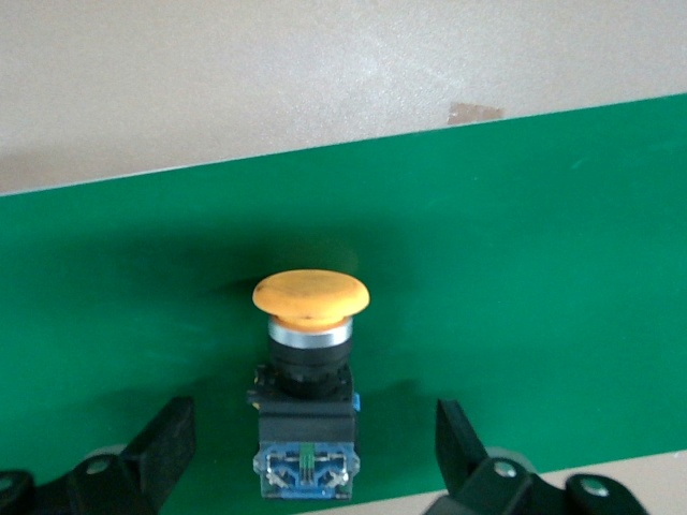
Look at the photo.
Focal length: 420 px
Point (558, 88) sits 8.4in from the camera.
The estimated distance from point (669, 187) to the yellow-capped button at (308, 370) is 5.8in.
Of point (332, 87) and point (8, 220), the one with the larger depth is point (332, 87).
